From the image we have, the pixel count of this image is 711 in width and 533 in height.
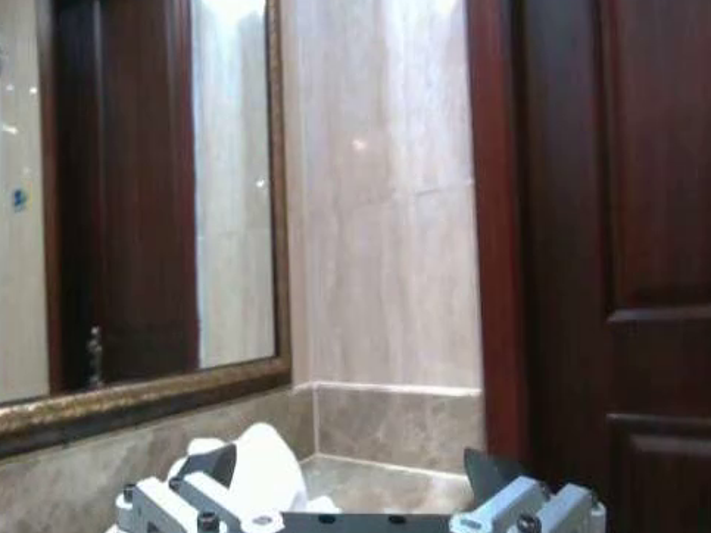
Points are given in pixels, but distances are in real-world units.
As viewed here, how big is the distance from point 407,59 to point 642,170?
44.8 centimetres

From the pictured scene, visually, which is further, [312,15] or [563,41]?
[312,15]

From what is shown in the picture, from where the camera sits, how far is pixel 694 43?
0.825m

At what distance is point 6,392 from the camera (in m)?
1.636

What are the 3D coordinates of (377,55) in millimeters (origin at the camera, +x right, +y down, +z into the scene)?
(44, -327, 1019)

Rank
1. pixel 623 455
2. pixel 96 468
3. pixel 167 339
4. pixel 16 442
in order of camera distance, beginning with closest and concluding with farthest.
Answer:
1. pixel 16 442
2. pixel 96 468
3. pixel 623 455
4. pixel 167 339

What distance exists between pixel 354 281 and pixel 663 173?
1.845 ft

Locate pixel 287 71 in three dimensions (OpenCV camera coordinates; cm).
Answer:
(-15.4, -33.0, 109.9)

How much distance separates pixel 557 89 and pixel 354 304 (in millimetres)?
490

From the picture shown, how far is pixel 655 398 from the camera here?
0.829 metres

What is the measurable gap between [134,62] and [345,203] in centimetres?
90.7

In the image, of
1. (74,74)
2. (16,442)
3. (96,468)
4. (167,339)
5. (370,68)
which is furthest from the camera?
(74,74)

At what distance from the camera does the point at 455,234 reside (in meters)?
0.911

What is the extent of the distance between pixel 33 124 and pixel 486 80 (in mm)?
1531

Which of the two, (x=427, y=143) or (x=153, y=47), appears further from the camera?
(x=153, y=47)

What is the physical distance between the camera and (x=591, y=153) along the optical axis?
35.07 inches

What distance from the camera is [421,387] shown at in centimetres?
91.9

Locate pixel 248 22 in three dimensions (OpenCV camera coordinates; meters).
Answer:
(-0.264, -0.447, 1.187)

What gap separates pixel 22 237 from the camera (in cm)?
162.9

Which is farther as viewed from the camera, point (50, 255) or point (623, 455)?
point (50, 255)

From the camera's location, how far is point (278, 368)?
0.927 metres

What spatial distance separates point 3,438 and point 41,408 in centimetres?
4.5

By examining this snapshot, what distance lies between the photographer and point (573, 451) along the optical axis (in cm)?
88.4
